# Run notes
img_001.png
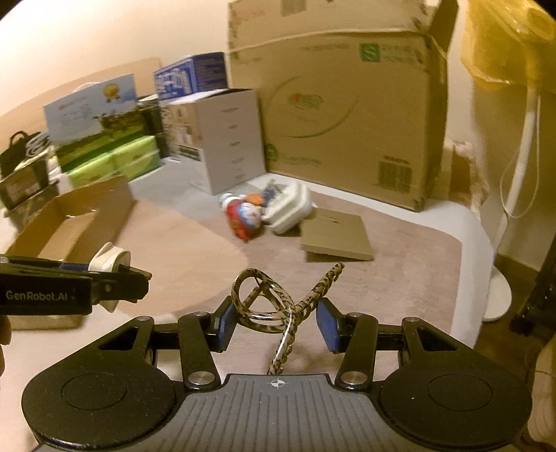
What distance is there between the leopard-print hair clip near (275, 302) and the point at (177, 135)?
About 0.454 meters, straight-line.
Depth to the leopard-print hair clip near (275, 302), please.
It's 0.138 meters away.
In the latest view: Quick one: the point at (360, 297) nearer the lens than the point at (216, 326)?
no
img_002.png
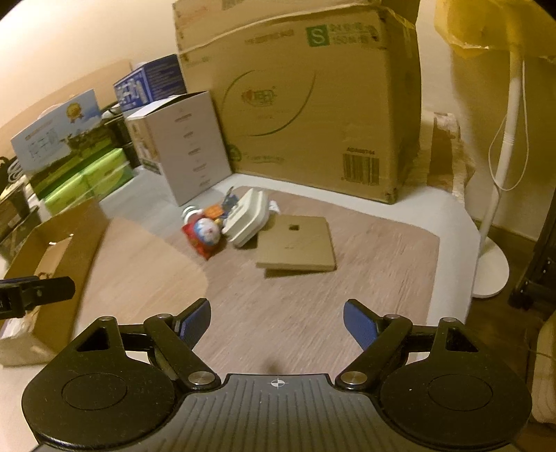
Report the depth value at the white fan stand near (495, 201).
0.570 meters.
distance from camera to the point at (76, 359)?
Close to 0.051 meters.
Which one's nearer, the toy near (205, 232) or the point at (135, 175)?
That would be the toy near (205, 232).
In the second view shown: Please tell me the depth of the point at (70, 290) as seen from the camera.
The camera is 0.154 meters from the point at (70, 290).
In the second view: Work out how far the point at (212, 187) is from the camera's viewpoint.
Somewhere near 0.482 meters.
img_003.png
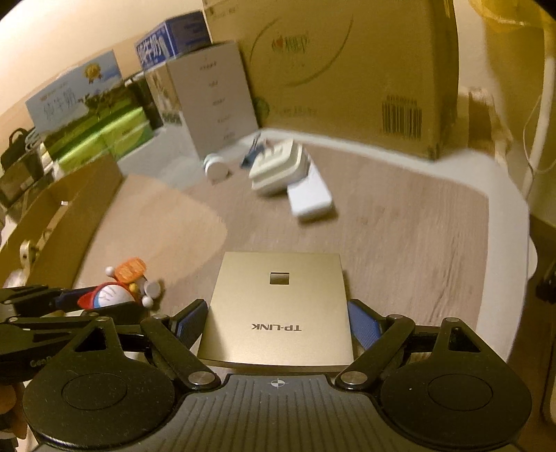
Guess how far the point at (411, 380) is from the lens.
Somewhere near 0.051 meters.
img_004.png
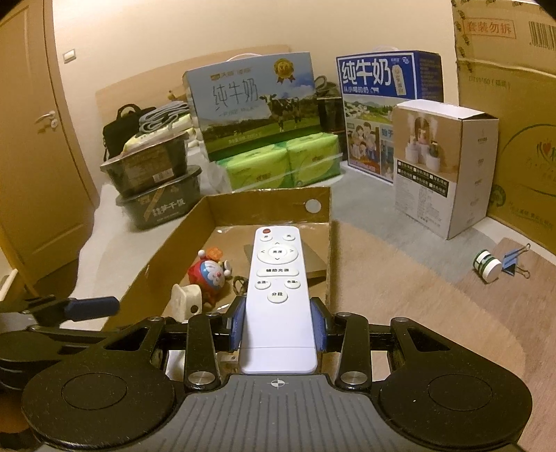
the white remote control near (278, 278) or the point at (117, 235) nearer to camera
It's the white remote control near (278, 278).
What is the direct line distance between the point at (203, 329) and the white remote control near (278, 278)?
About 0.073 meters, straight-line.
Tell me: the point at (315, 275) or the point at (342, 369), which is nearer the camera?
The point at (342, 369).
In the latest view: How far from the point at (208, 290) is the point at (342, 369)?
Roughly 0.254 meters.
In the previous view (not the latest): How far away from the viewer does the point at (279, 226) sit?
Approximately 0.253 meters.
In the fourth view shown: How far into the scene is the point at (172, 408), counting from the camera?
It's roughly 0.045 meters from the lens.
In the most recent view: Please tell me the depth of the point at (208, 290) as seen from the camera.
It's 0.294 meters away.
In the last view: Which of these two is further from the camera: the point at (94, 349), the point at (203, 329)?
The point at (203, 329) is deeper.
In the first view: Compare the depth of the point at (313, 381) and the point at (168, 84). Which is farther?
the point at (168, 84)
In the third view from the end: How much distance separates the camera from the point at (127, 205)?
Depth: 0.508 meters.
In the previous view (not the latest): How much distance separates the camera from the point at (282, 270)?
Roughly 0.155 meters from the viewpoint.
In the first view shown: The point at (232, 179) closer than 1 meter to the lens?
yes
